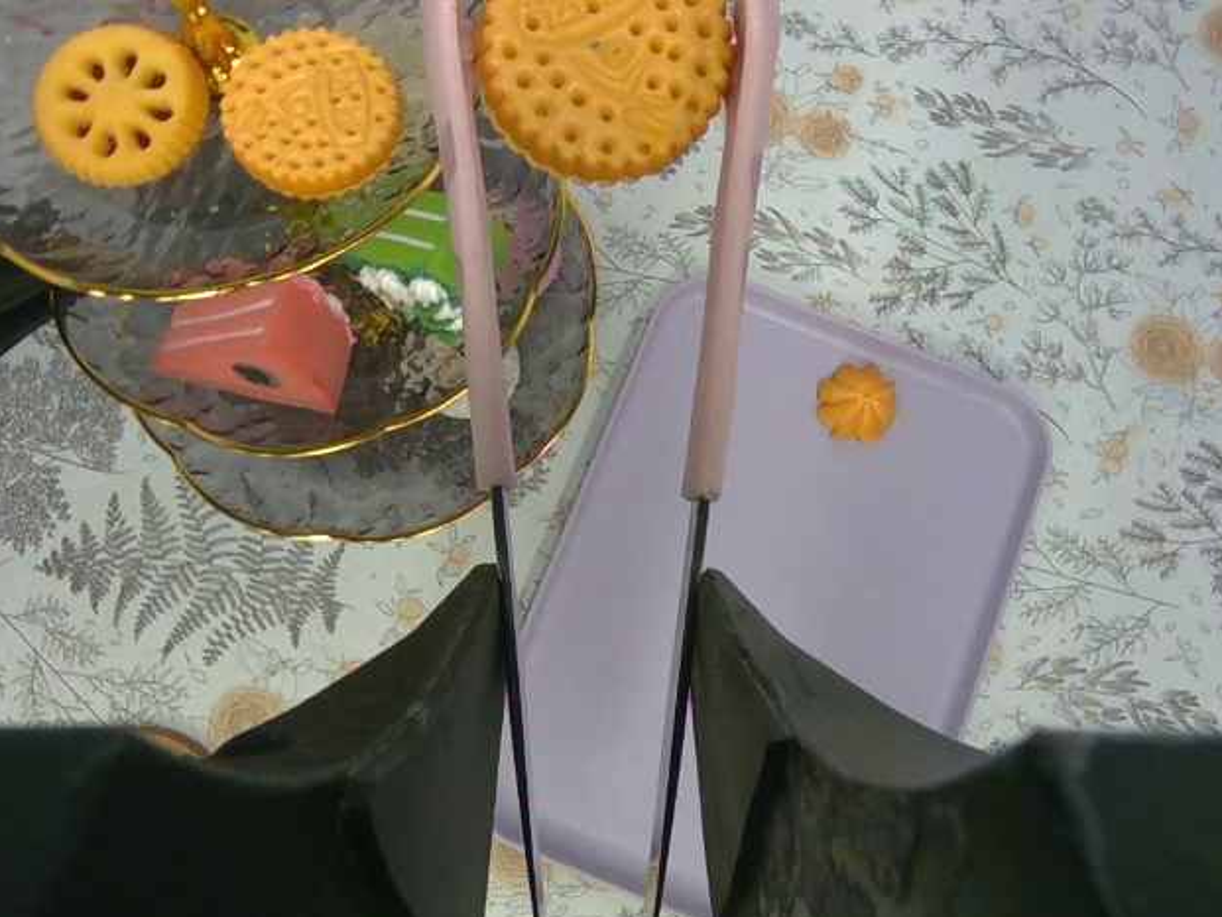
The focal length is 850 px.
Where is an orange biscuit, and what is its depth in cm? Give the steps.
Location: (315, 99)
Opposite edges: (238, 161), (386, 67)
Size in pixels = √((386 − 238)² + (161 − 67)²) = 175 px
Actual size ≈ 4.5 cm
Depth = focal length × actual size ÷ size in pixels = 850 × 4.5 ÷ 175 = 21.9 cm
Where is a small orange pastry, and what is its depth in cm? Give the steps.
Location: (855, 394)
Opposite edges: (819, 403), (896, 403)
Size in pixels = 896 − 819 = 77 px
Actual size ≈ 4.0 cm
Depth = focal length × actual size ÷ size in pixels = 850 × 4.0 ÷ 77 = 44.2 cm
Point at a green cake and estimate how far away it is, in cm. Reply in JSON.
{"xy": [402, 264], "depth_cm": 29.7}
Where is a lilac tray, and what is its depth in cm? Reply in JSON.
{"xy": [864, 540], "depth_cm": 44.1}
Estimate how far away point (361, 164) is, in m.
0.217
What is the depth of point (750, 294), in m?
0.456
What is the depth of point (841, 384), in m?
0.448
